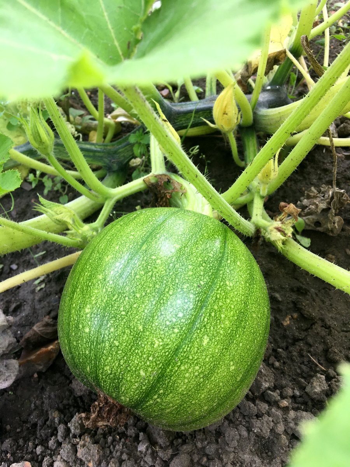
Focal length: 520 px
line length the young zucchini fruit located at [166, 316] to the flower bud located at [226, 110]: 23.5 cm
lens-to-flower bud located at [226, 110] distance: 55.7 cm
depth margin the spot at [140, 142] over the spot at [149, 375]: 25.9 cm
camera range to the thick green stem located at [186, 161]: 44.7 cm
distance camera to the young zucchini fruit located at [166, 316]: 45.9 cm
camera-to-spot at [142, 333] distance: 45.8 cm
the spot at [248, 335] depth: 48.0 cm
